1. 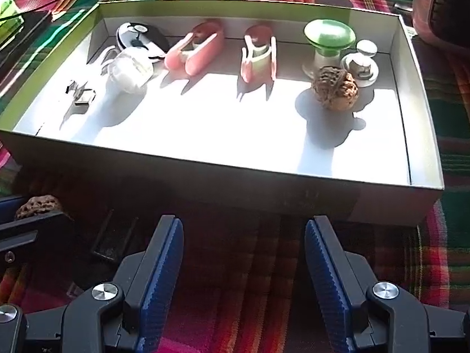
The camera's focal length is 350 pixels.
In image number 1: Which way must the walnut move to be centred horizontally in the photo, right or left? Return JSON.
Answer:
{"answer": "left"}
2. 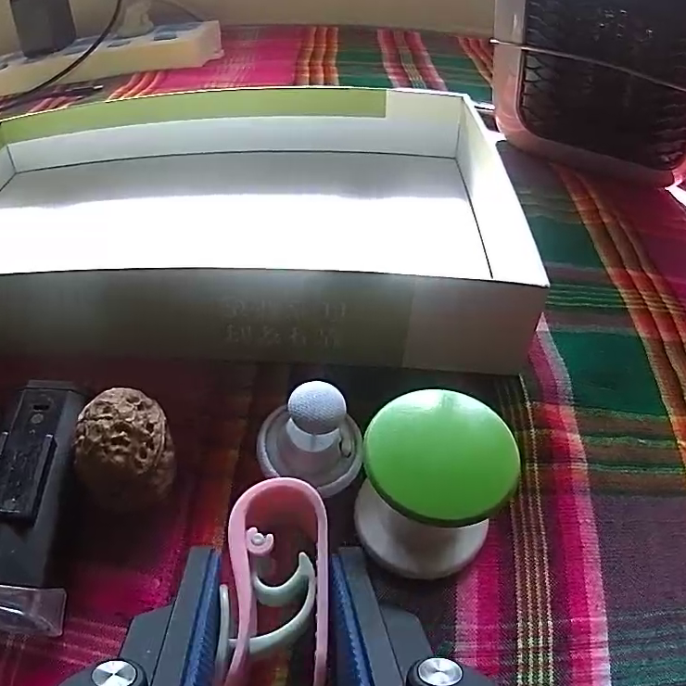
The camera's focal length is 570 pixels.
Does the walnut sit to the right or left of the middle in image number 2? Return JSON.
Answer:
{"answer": "left"}
